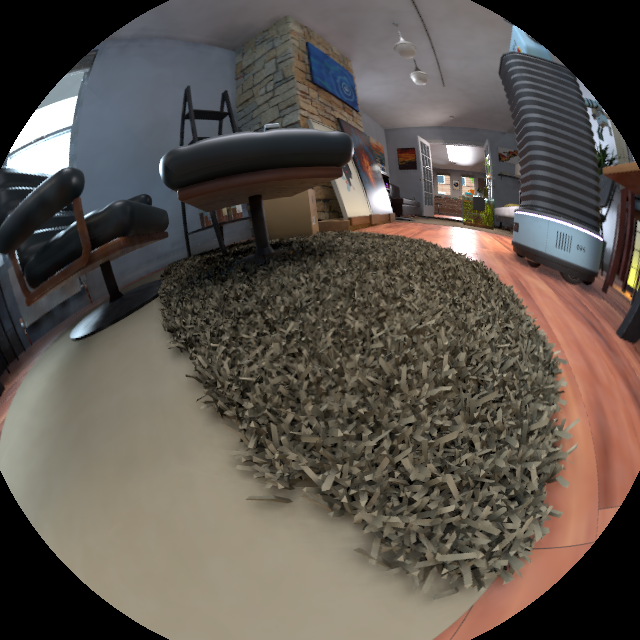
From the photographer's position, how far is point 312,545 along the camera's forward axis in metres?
0.081

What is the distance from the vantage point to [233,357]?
9.55 inches

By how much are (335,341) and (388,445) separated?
14.2cm

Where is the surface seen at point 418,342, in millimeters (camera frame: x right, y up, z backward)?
(129, -30, -259)

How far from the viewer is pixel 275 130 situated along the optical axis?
35.3cm

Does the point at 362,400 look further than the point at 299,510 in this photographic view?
Yes

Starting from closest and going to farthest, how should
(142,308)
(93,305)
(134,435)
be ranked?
1. (134,435)
2. (142,308)
3. (93,305)

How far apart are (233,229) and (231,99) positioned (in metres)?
1.553

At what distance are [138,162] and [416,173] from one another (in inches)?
227.59

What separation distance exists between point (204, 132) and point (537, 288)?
251.4 cm

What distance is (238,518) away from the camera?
96 millimetres

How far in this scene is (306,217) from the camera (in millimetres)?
1170

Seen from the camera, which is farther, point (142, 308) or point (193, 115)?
point (193, 115)

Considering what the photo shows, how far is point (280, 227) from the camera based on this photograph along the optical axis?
1215 mm

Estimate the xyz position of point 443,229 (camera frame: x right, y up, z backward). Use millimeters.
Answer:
(1146, 840, -1626)

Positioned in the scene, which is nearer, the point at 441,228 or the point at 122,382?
the point at 122,382

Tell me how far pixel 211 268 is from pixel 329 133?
603 millimetres

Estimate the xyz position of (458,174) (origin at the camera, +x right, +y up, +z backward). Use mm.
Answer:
(7059, 7415, -7442)

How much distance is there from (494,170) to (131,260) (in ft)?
22.104

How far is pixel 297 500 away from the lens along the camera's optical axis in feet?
0.367

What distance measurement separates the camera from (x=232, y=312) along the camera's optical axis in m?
0.352

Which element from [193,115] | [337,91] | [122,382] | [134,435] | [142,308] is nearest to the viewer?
[134,435]

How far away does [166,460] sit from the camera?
0.131 meters
